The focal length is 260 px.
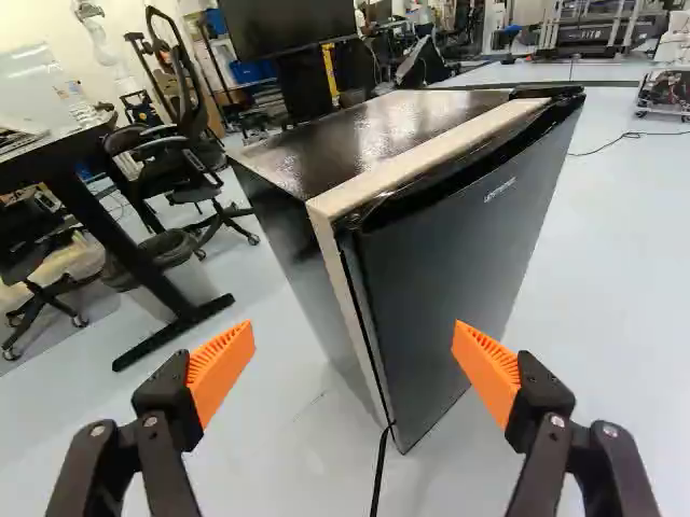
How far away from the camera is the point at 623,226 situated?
127.2 centimetres

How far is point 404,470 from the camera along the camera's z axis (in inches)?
28.31

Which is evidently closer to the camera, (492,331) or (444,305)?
(444,305)

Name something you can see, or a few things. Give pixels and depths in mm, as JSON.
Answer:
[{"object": "dark door", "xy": [458, 260], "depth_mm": 365}, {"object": "pale frame strip", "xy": [342, 281], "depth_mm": 322}]

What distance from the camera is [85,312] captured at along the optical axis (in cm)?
150.6

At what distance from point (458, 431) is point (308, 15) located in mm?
4133

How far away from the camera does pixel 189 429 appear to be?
0.11m

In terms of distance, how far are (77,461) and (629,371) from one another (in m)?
1.24

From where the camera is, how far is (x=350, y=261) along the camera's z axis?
266mm

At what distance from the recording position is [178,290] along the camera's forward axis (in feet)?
3.73

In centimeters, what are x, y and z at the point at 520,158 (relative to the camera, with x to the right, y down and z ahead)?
(21.7, -14.6, 33.7)

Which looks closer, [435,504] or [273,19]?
[435,504]

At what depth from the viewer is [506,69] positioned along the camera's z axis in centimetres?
448.2

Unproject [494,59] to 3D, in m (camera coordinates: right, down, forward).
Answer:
(2.917, -4.413, 5.307)

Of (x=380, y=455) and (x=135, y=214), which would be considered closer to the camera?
(x=380, y=455)

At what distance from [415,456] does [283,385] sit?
1.665ft

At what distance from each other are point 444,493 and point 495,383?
30.43 inches

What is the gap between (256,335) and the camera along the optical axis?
1150 millimetres
